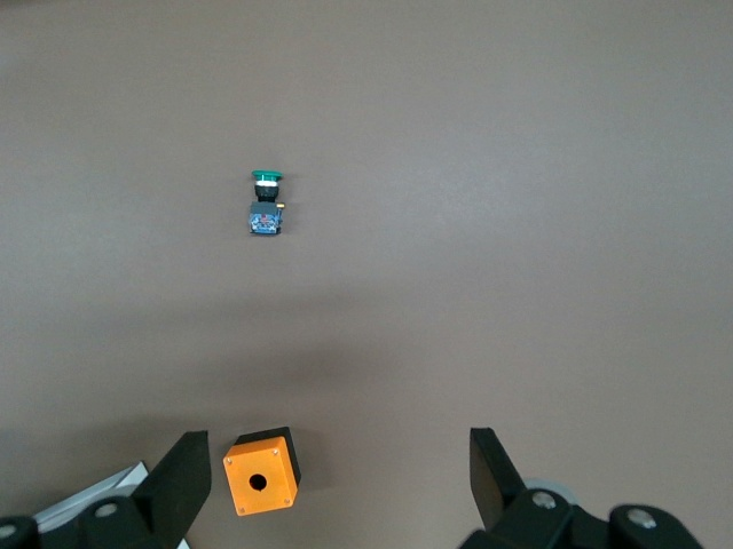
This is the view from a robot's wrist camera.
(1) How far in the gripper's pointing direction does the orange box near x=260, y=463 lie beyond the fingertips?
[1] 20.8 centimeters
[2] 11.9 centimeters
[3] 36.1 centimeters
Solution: 3
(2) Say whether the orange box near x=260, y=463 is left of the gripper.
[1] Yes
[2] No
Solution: 1
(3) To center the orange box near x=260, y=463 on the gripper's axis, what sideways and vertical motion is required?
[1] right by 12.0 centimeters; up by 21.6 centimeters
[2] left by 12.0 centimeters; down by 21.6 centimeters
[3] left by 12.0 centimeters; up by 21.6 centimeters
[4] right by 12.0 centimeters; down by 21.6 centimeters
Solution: 2
